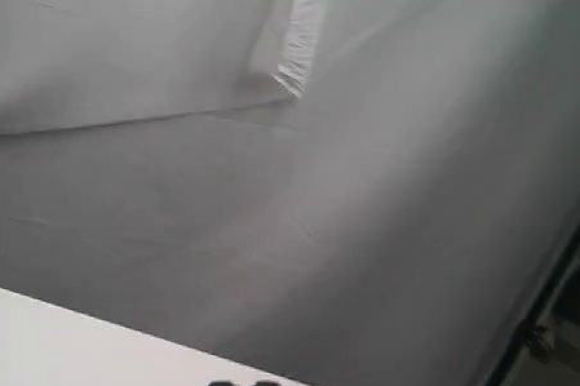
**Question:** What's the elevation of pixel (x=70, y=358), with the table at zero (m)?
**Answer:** Around 0.000 m.

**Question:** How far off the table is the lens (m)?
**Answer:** Around 0.400 m.

